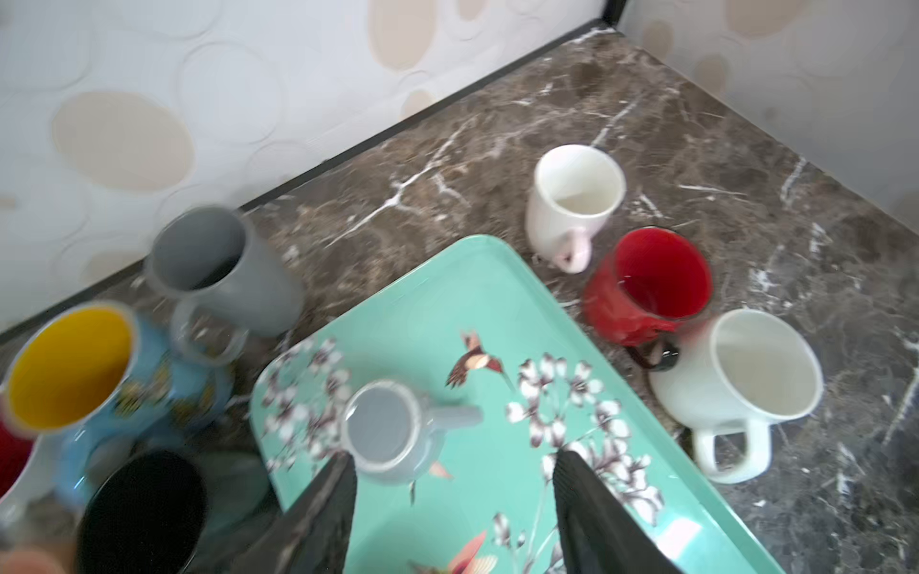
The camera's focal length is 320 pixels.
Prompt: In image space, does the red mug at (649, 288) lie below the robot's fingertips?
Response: No.

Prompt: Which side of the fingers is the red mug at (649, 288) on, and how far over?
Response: 212 mm to the right to line up with the red mug at (649, 288).

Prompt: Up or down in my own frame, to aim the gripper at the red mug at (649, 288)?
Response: In the gripper's frame, pointing straight at the red mug at (649, 288) requires the gripper to move down.

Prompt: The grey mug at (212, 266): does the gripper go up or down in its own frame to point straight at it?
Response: For pointing at the grey mug at (212, 266), the required vertical shift in the gripper's own frame is down.

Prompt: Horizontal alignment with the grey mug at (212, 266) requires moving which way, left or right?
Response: From what I can see, left.

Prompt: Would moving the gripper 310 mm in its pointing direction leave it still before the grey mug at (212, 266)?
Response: No.

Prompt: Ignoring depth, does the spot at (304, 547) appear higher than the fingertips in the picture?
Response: No.

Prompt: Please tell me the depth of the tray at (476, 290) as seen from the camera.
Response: Roughly 364 mm from the viewpoint.

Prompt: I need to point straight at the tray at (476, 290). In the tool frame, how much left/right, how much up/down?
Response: In the gripper's own frame, pointing the fingers straight at the tray at (476, 290) calls for a shift of 24 mm to the right and 80 mm down.

